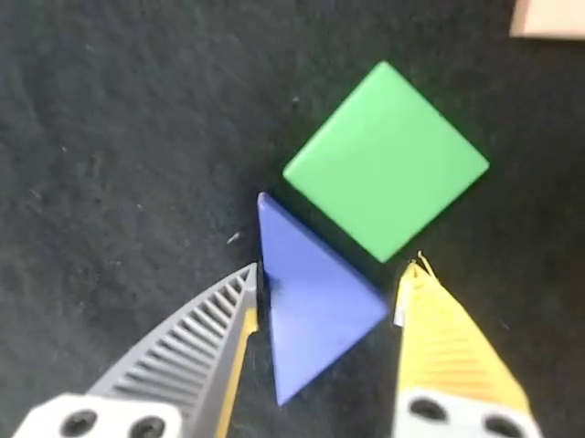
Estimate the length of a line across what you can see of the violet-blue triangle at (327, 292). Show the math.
Actual size ≈ 2.7 cm
Edges: (271, 298), (373, 288)
Apparent size = √((373 - 271)² + (298 - 288)²) = 102 px
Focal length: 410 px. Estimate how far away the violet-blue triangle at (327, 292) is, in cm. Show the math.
Distance from the camera = focal length · actual size / apparent size = 410 · 2.7 / 102 = 10.9 cm
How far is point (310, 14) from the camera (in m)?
0.097
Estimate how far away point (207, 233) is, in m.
0.115
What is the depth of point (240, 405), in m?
0.132
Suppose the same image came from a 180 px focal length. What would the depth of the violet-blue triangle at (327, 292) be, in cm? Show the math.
Distance from the camera = focal length · actual size / apparent size = 180 · 2.7 / 102 = 4.8 cm
